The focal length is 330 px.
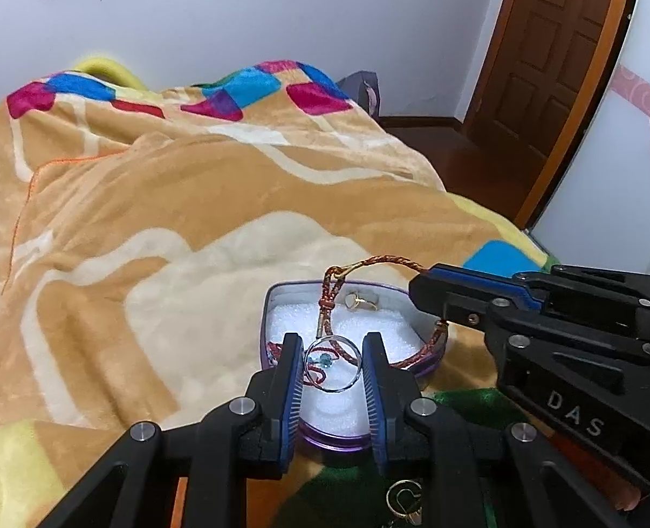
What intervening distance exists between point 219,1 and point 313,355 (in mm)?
1357

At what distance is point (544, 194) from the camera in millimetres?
990

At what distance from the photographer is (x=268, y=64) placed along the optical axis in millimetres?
626

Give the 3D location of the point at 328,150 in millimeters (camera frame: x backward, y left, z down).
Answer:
(-510, -5, -182)

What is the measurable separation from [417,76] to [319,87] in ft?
4.394

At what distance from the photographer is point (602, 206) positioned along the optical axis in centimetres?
80.2

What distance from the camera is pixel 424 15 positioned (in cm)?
131.6

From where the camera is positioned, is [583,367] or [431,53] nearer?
[583,367]

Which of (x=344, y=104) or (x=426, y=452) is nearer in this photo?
(x=426, y=452)

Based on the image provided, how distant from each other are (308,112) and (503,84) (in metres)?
1.638

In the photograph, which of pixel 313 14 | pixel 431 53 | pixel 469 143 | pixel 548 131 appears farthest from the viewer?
pixel 469 143

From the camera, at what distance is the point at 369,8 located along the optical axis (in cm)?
119.6

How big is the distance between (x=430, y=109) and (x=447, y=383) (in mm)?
2073

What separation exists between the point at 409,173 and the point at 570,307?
1.315 feet

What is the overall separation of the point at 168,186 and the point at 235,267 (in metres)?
0.091

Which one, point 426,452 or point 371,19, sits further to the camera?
point 371,19

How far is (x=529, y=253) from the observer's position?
0.909 ft

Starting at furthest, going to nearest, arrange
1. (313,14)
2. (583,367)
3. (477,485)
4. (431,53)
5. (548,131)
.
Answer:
(431,53), (548,131), (313,14), (583,367), (477,485)

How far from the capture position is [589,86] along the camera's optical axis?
673 millimetres

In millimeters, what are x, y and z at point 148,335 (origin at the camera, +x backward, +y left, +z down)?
(-172, 104, 42)

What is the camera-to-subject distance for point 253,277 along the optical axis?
0.727 feet

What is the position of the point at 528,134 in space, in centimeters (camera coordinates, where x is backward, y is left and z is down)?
(-151.4, -114.8, -73.5)

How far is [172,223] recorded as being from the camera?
0.740 feet
